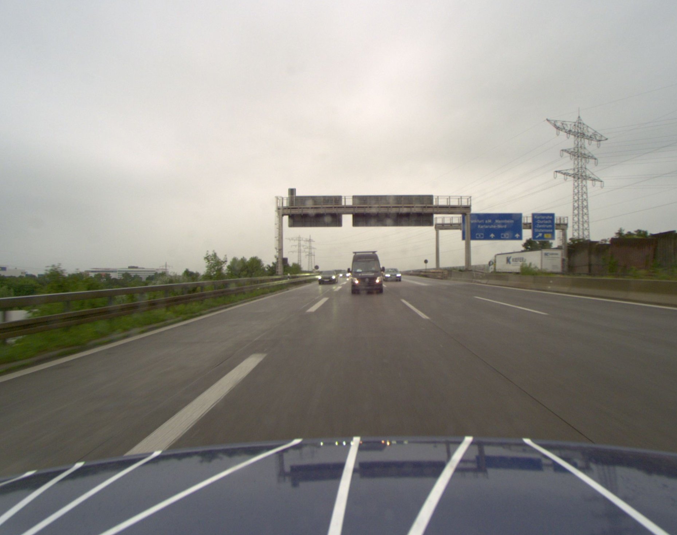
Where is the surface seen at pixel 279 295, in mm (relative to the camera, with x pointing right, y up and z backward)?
(-3767, -1851, -21961)

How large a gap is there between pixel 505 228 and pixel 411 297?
125 ft

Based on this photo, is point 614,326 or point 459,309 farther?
point 459,309

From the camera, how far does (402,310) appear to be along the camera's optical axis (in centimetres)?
1232

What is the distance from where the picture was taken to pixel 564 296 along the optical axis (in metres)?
14.8

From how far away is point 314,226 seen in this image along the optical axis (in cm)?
3739

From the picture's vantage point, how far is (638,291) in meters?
11.7

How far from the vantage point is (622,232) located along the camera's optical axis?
45927mm

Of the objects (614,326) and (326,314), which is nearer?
(614,326)

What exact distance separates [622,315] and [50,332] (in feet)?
48.2

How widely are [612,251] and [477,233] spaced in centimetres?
1653

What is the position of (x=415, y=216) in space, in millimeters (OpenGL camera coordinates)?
(8756, 5685, -36579)

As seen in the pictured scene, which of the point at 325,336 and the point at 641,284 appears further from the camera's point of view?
the point at 641,284

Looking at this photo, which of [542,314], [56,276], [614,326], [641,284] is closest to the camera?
[614,326]

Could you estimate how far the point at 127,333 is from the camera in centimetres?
906

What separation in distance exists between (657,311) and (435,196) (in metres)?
27.0

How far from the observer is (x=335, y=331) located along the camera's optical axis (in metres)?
8.85

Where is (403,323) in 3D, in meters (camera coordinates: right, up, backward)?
(1.95, -1.63, -9.62)

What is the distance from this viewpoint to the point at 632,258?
3664cm

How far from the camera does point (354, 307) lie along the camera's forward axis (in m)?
13.8

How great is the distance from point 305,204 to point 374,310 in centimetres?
2617

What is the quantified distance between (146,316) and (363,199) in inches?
1152

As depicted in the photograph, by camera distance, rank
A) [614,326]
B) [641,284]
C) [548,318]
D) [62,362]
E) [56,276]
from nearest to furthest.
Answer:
[62,362] < [614,326] < [548,318] < [641,284] < [56,276]
